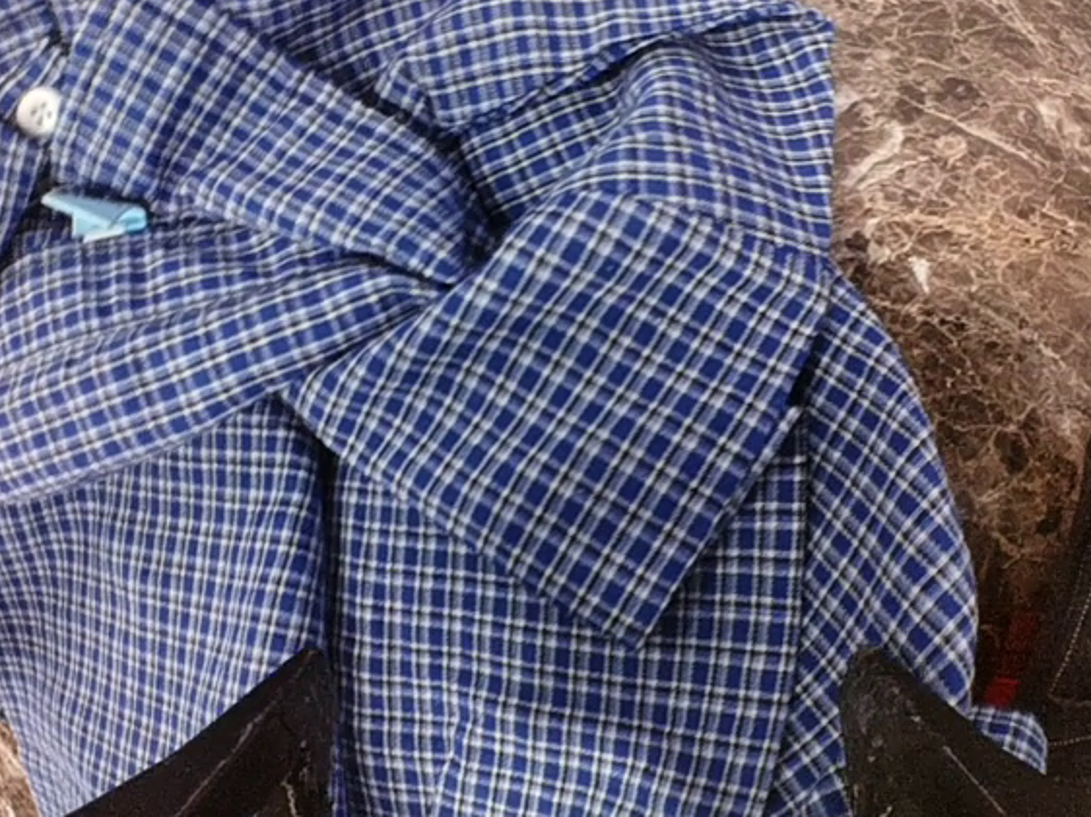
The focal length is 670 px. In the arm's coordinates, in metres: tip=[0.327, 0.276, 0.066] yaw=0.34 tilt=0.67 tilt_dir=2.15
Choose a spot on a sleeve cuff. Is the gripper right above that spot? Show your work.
Sleeve cuff: pixel (587, 412)
Where the gripper would land: (614, 652)
Error right in the image ≈ -0.004 m
Error up in the image ≈ 0.046 m
Image right, in the arm's axes = (cos(yaw), sin(yaw)) = (cos(0.34), sin(0.34)) = (0.943, 0.333)
Image up, in the arm's axes = (-sin(yaw), cos(yaw)) = (-0.333, 0.943)
Move = error right × image right + error up × image up = -0.004 × (0.943, 0.333) + 0.046 × (-0.333, 0.943) = (-0.019, 0.042) m
Target = tip + move = (0.327, 0.276) + (-0.019, 0.042) = (0.308, 0.318) m
Distance to move = √((-0.019)² + 0.042²) = 0.046 m
Lined up (within 0.02 m)? 0.046 ≥ 0.02, so no
